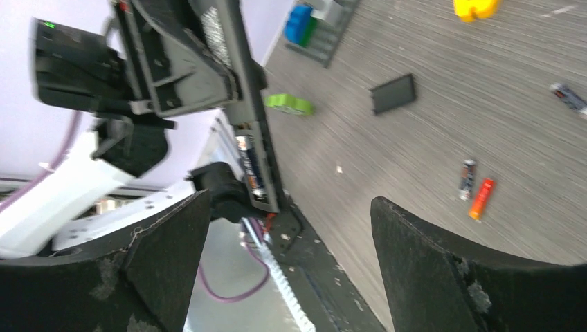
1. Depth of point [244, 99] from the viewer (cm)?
It's roughly 17.5cm from the lens.
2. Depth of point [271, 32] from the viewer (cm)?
It's roughly 65.9cm from the lens.
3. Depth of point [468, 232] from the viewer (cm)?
It's roughly 31.2cm from the lens.
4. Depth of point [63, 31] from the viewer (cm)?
It's roughly 25.0cm from the lens.
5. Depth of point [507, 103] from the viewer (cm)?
It's roughly 30.2cm from the lens.
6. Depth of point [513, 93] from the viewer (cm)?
It's roughly 29.9cm from the lens.
